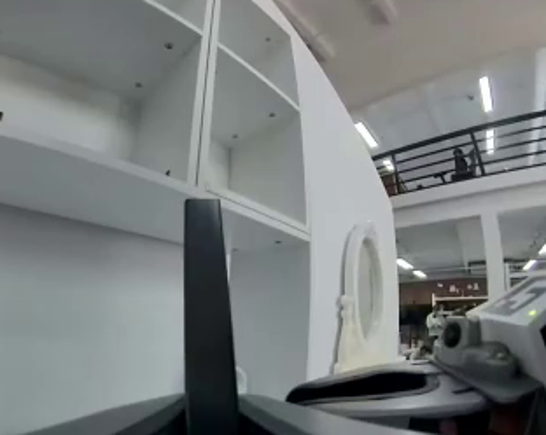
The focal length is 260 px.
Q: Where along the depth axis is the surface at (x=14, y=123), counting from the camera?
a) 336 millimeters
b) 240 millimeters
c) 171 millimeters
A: a
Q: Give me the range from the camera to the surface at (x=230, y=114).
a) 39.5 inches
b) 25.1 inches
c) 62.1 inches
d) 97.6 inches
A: b
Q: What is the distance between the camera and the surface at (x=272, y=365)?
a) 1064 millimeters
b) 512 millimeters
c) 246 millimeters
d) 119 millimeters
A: b
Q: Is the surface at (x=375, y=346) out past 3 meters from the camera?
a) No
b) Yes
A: a
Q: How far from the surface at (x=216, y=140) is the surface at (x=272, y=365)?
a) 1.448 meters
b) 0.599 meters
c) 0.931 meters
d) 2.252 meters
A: b
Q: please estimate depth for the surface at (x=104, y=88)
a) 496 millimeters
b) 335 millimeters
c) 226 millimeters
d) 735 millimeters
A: a
